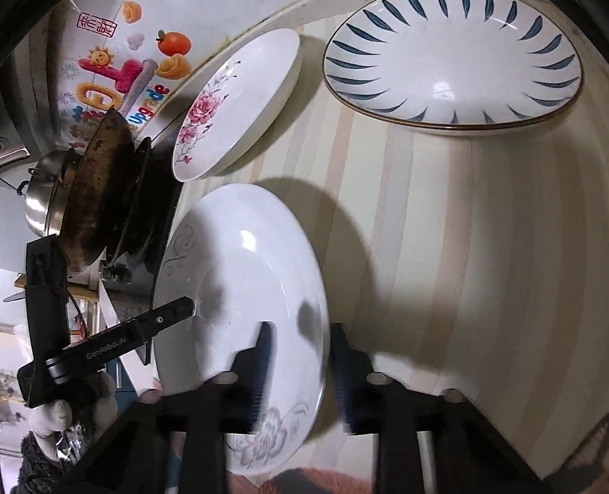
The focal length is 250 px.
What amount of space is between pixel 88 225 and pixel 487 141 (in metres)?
0.40

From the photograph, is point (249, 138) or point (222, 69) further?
point (222, 69)

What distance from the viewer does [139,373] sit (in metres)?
0.32

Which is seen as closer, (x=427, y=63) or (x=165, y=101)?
(x=427, y=63)

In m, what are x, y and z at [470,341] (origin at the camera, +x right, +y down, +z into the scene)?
(0.075, 0.041, 0.091)

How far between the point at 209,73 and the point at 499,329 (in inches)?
18.00

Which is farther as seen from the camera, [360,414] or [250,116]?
[250,116]

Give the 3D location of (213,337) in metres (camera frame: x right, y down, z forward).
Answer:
(-0.073, 0.072, 0.188)

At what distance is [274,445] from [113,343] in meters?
0.12

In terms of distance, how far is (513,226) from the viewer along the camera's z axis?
88mm

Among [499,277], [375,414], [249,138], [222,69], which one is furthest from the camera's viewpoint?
[222,69]

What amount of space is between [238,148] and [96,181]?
0.677ft

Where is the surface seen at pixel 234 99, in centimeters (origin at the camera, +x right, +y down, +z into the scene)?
(-8.8, -19.1, 28.1)

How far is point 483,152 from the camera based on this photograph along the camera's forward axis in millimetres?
102

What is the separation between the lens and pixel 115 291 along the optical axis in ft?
1.57

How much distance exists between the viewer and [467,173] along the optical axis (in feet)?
0.35

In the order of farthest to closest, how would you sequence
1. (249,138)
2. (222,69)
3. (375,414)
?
(222,69)
(249,138)
(375,414)

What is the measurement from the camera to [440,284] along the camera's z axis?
106 millimetres

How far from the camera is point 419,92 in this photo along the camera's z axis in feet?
0.43

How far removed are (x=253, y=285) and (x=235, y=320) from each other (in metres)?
0.03

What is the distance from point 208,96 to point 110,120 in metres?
0.15

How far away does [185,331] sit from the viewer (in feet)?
0.67

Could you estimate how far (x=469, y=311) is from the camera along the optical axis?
3.73 inches
